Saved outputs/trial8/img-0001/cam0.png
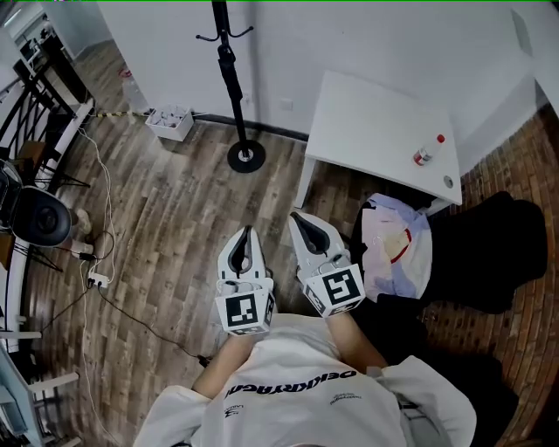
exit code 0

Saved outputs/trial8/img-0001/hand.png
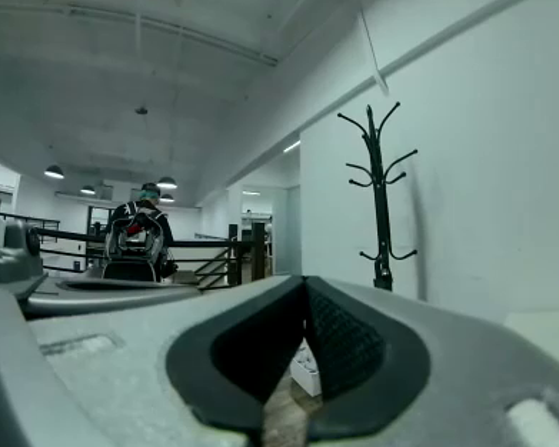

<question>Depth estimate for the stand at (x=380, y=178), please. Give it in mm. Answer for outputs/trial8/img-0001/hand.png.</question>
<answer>That's 880 mm.</answer>
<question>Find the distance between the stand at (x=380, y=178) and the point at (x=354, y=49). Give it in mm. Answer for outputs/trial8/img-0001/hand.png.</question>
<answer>I get 1236 mm.</answer>
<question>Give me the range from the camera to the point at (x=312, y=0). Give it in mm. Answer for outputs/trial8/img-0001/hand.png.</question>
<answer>Roughly 1466 mm from the viewpoint.</answer>
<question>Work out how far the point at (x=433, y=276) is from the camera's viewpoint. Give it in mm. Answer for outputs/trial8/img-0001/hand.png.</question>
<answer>I'd say 954 mm.</answer>
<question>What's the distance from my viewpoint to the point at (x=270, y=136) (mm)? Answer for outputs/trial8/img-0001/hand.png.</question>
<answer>Roughly 2592 mm from the viewpoint.</answer>
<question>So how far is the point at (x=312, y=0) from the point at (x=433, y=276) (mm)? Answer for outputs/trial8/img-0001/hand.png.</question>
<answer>Straight line: 2685 mm.</answer>
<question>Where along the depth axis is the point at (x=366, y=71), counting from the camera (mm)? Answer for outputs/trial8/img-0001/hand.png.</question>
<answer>Its depth is about 1192 mm.</answer>
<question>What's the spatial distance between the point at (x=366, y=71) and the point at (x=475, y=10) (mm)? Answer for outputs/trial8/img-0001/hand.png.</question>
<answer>The distance is about 817 mm.</answer>
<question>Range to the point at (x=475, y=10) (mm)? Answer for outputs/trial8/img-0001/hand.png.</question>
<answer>467 mm.</answer>
